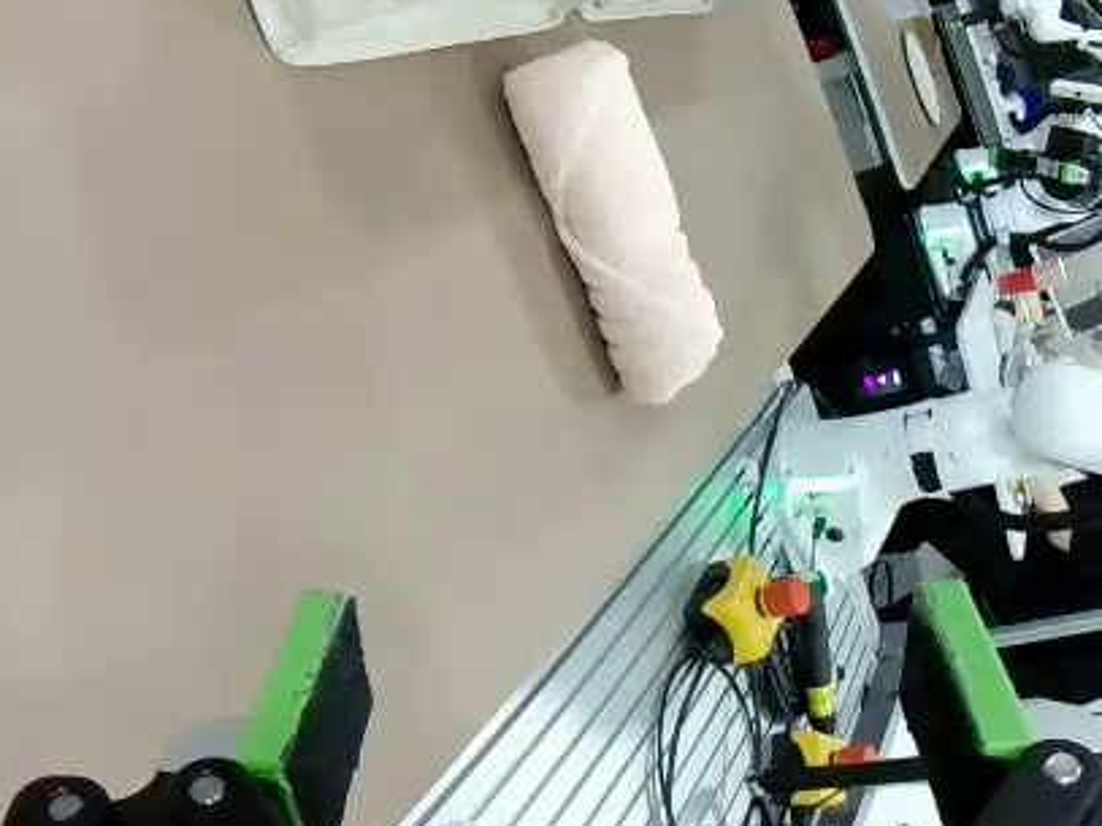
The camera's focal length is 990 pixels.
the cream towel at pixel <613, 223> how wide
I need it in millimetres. 70
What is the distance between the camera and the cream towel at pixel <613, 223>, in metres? 0.557
